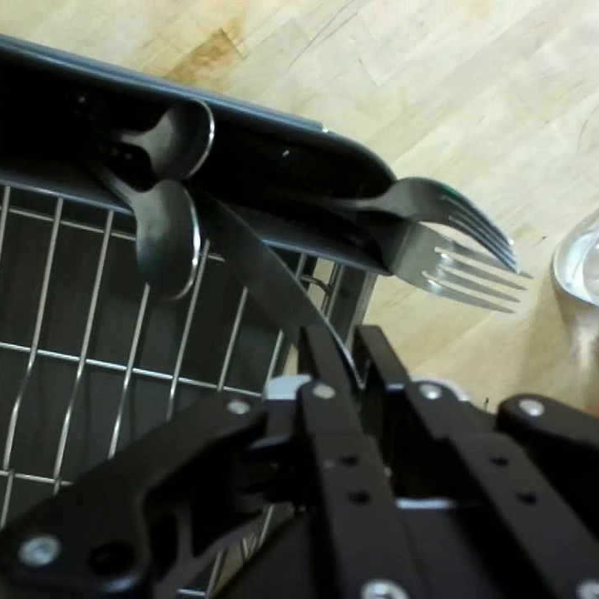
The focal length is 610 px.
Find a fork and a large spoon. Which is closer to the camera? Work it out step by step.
Fork: at (420, 252), depth ≈ 27.1 cm
Large spoon: at (176, 142), depth ≈ 23.9 cm
Comparison: 23.9 < 27.1
Closer to the camera: large spoon
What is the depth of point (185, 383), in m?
0.401
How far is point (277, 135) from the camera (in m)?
0.268
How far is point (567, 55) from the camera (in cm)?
41.2
